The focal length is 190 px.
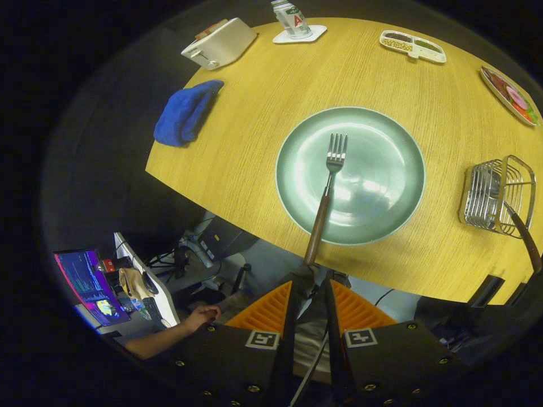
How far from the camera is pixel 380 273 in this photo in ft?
0.761

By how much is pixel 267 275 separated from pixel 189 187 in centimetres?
120.2

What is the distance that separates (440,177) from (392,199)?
0.092 metres

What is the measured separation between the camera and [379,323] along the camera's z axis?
2.56 inches

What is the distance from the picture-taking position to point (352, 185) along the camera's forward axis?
0.247m

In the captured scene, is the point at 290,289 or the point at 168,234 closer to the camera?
the point at 290,289

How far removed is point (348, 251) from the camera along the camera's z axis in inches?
10.11

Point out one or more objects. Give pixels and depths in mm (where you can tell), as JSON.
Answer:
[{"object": "fork", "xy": [326, 189], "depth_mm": 252}, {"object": "plate", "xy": [302, 186], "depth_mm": 277}, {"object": "wooden-handled utensil", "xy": [528, 242]}, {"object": "counter", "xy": [257, 125], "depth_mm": 326}, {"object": "wire cutlery holder", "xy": [498, 195]}]

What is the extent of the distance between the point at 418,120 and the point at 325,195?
0.705 ft

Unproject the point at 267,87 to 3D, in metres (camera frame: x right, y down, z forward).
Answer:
(-0.023, -0.278, 0.320)

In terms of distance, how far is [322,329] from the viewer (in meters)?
0.357

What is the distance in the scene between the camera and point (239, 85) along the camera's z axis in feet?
1.163

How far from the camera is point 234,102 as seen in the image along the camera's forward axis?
0.356 m

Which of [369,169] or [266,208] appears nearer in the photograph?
[369,169]

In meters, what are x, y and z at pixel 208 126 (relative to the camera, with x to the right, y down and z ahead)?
(-0.155, -0.206, 0.386)

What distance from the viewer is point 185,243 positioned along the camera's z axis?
4.929 ft

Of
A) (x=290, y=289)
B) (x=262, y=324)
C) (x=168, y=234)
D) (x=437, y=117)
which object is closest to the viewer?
(x=262, y=324)

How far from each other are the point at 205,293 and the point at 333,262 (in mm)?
1544
